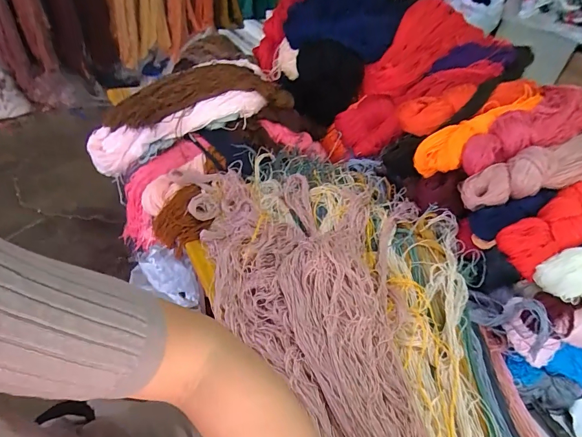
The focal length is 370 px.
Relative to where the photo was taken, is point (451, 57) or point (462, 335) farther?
point (451, 57)

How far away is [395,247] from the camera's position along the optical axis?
59.6 centimetres

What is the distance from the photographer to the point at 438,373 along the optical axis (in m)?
0.475

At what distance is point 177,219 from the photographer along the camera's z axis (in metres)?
0.672

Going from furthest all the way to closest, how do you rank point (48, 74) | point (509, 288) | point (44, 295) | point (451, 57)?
point (48, 74) → point (451, 57) → point (509, 288) → point (44, 295)

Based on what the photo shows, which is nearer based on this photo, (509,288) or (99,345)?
(99,345)

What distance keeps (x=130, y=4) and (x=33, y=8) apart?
0.466 metres

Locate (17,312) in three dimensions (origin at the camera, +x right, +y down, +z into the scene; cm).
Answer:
(-15.1, 5.2, 19.9)

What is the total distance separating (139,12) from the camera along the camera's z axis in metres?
2.031

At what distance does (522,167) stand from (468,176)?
7.0 cm

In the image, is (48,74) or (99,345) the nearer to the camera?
(99,345)

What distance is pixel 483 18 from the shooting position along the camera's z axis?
7.179 feet

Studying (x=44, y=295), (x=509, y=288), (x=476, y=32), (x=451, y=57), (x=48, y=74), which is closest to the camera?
(x=44, y=295)

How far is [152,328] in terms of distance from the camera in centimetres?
27.2

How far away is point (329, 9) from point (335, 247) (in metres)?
0.615

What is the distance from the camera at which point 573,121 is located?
0.595m

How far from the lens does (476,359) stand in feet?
1.619

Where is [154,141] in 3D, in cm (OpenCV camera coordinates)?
(-26.7, -15.0, 71.5)

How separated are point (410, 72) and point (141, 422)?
735 mm

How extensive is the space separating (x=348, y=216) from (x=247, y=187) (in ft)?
0.675

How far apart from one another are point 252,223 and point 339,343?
0.289m

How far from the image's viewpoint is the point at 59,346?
0.698ft

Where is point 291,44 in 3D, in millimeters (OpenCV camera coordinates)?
(1, -418, 897)
